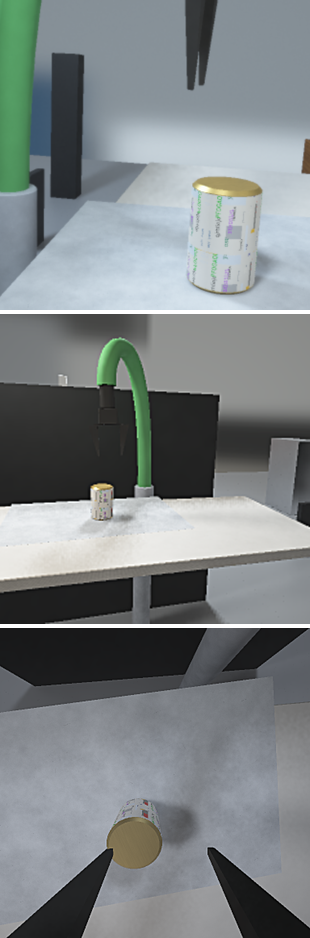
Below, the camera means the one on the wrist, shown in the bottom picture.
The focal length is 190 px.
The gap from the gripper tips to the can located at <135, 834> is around 10.5 cm.
